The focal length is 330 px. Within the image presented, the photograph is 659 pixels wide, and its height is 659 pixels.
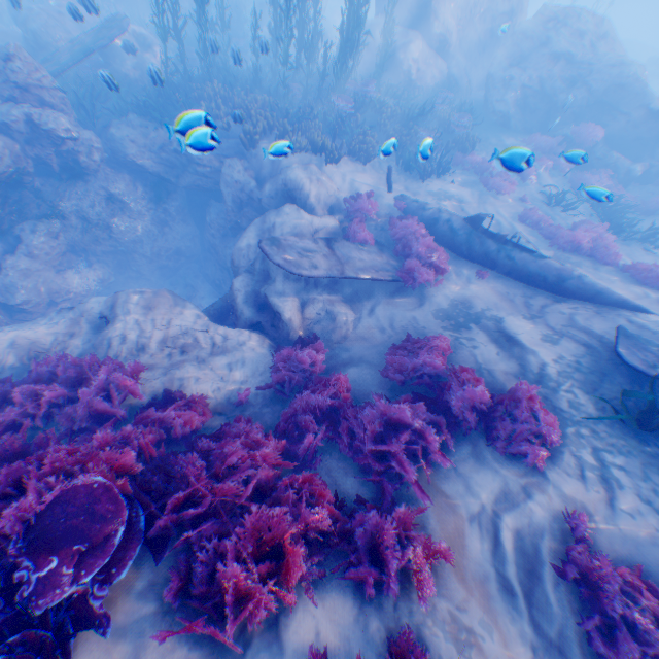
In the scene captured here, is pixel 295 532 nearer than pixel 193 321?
Yes

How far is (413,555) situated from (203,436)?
10.8 feet

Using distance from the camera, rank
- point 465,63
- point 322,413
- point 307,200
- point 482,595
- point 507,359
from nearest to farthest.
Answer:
1. point 482,595
2. point 322,413
3. point 507,359
4. point 307,200
5. point 465,63

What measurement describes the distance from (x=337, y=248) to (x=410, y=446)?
581cm

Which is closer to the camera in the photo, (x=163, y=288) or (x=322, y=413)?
(x=322, y=413)

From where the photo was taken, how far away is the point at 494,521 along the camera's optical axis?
4.42 metres

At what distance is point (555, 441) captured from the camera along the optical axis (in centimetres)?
494

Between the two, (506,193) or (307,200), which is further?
(506,193)

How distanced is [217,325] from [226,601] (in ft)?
19.6

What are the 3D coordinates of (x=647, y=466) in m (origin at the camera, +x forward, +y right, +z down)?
(4.84, 4.67, 2.02)

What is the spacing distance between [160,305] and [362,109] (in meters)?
12.5

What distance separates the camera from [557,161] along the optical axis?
15.7 meters

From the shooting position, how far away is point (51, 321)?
8.01m

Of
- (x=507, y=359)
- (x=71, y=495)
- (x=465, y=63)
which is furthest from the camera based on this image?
(x=465, y=63)

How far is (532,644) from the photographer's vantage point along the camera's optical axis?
356 cm

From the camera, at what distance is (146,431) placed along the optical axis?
4926 mm

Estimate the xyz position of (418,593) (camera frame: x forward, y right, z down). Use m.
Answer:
(3.68, 0.99, 2.95)

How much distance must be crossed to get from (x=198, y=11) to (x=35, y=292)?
13.5m

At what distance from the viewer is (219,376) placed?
7055mm

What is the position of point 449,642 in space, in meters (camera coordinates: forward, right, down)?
(3.52, 1.28, 3.33)

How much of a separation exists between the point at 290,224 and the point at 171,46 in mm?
18548

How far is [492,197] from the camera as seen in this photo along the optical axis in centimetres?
1396

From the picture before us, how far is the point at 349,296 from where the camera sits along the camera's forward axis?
9.27m
